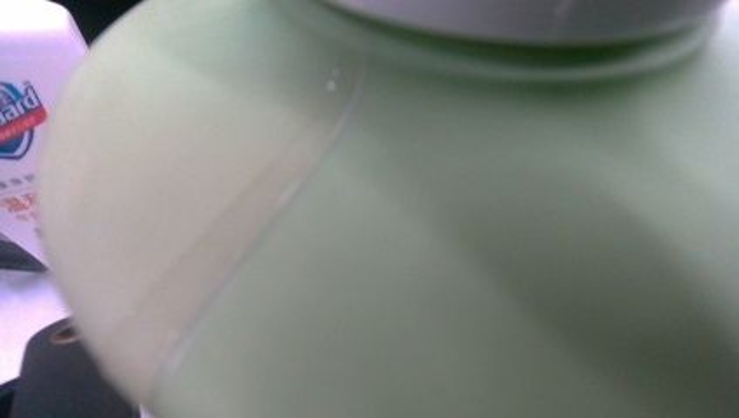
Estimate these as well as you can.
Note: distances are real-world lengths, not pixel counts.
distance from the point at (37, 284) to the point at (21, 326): 0.034 metres
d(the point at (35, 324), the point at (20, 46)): 0.220 metres
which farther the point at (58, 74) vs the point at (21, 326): the point at (21, 326)
